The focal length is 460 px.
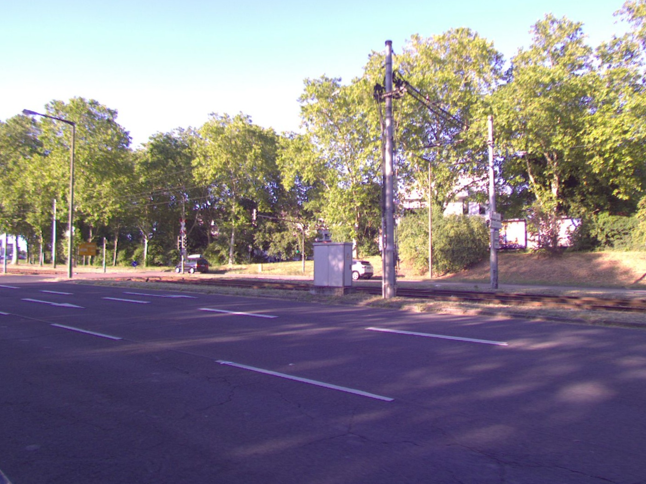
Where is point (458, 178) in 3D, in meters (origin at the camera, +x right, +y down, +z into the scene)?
(12.49, -5.65, 41.52)

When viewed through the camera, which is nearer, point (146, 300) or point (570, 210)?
point (146, 300)

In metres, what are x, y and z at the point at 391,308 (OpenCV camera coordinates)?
(2.02, 1.89, 13.29)

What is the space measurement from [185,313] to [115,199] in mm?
46467

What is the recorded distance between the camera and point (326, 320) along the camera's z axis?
11.6m

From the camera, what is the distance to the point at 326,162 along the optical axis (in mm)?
45876

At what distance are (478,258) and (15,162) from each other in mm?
61319

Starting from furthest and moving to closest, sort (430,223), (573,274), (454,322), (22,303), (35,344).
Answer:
1. (430,223)
2. (573,274)
3. (22,303)
4. (454,322)
5. (35,344)

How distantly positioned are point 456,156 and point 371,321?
3081cm

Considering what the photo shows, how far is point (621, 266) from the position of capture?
32206mm

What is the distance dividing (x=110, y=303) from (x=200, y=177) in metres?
42.5

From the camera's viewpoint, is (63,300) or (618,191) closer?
(63,300)

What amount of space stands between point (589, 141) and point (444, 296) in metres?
19.5

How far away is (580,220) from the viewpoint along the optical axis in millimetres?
39443

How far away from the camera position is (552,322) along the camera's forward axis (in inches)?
409

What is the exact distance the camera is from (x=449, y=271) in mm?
39875

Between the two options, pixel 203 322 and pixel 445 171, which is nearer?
pixel 203 322

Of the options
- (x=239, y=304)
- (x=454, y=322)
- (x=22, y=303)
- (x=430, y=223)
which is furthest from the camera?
(x=430, y=223)

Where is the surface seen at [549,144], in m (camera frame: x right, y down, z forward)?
(18.16, -7.61, 35.75)

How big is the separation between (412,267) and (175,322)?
34291 mm

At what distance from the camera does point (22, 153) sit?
211ft

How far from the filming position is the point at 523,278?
34.8m

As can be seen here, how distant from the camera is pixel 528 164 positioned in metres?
47.1
